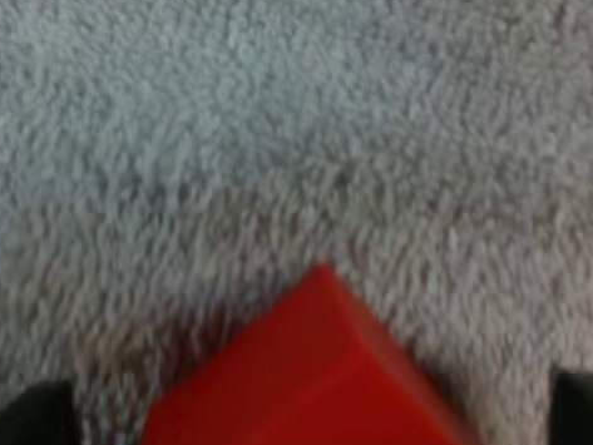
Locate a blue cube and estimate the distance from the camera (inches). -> No blue cube in view, so I can't say.
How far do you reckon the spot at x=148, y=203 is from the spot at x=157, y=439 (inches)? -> Taking depth into account, the spot at x=148, y=203 and the spot at x=157, y=439 are 1.4 inches apart.
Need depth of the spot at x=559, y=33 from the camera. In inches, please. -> The camera depth at the spot at x=559, y=33 is 4.5 inches.
